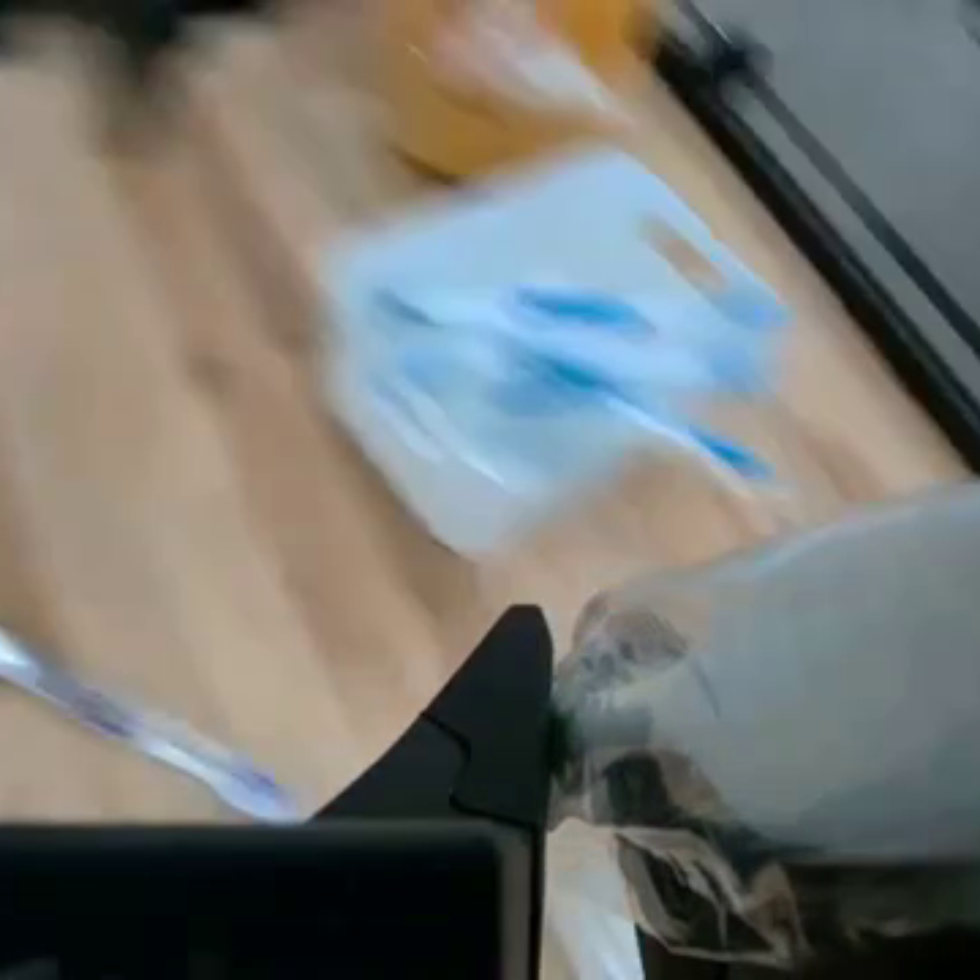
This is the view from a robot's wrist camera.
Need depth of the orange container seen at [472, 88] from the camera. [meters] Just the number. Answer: 0.468
